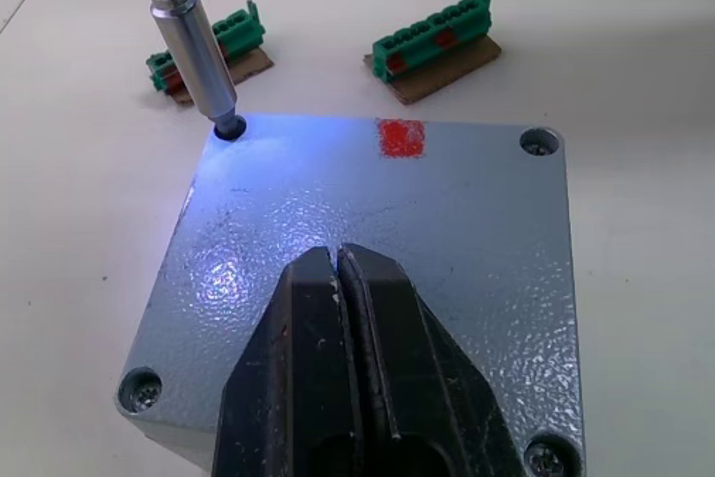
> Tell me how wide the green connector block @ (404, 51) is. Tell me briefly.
Just about 1.4 centimetres.
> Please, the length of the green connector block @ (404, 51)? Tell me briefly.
4.7 centimetres end to end.
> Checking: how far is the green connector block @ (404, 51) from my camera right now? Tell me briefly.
Looks like 19.8 centimetres.
